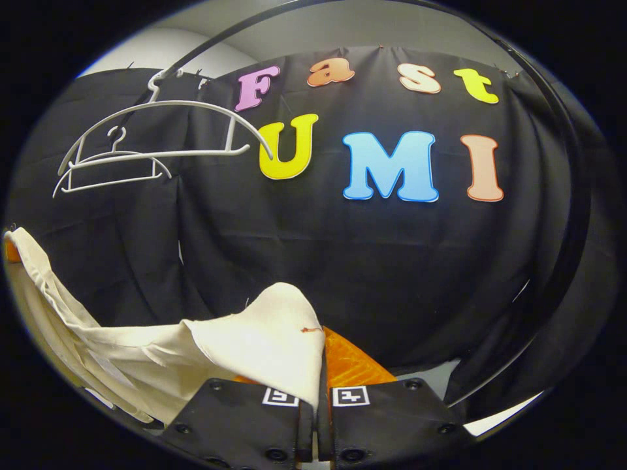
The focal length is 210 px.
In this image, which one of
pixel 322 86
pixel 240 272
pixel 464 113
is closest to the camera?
pixel 464 113

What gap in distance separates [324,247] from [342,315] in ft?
1.12

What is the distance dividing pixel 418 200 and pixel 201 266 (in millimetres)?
1095

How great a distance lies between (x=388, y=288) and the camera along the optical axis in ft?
2.40

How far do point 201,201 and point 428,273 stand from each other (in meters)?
1.11

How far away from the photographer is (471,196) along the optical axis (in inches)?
22.48

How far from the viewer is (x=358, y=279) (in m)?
0.76

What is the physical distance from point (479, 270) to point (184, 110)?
1.82 m

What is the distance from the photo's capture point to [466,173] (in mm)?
564

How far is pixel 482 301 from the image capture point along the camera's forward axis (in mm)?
619

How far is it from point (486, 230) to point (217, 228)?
45.95 inches

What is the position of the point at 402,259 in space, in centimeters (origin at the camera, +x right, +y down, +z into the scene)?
(32.2, 9.9, 69.8)

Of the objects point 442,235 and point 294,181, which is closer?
point 442,235

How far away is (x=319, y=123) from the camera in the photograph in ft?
2.34

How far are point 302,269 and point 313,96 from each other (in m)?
0.84

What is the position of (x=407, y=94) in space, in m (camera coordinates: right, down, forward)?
(0.367, -0.638, 0.576)

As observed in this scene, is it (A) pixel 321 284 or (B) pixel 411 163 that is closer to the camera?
(B) pixel 411 163

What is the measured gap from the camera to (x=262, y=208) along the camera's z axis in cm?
83.8

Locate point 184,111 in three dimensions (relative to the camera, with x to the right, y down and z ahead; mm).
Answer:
(-814, -887, 889)

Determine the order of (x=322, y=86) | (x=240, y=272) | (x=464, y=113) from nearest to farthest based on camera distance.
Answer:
(x=464, y=113), (x=322, y=86), (x=240, y=272)

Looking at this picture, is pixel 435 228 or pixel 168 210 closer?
pixel 435 228

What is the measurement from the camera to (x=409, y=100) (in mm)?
580

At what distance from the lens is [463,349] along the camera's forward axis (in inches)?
27.89
